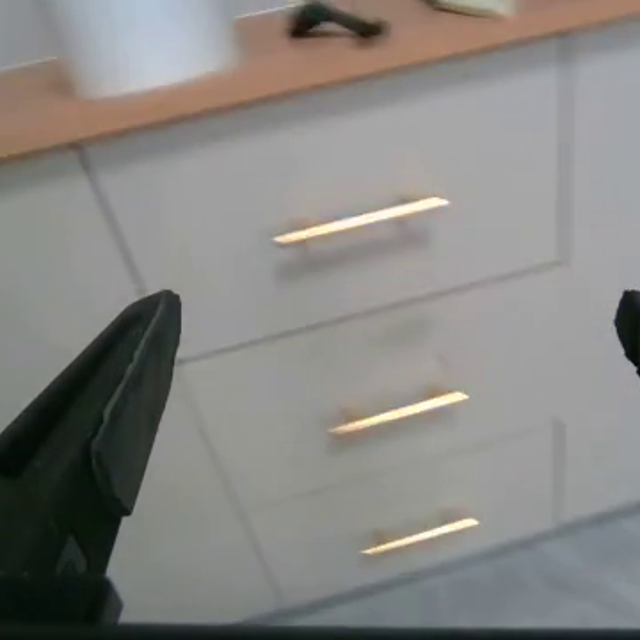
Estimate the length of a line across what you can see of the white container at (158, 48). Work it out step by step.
Physical size ≈ 13.7 cm
Opposite edges: (63, 48), (237, 48)
Size in the image = 237 − 63 = 174 px
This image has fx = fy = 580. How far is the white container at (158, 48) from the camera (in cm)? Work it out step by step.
Depth = focal length × physical size / size in the image = 580 × 13.7 / 174 = 45.7 cm
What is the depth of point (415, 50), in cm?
44.5
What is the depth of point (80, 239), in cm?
47.7
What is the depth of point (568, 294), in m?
0.633
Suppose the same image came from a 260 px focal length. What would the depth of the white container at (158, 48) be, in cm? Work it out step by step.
Depth = focal length × physical size / size in the image = 260 × 13.7 / 174 = 20.5 cm
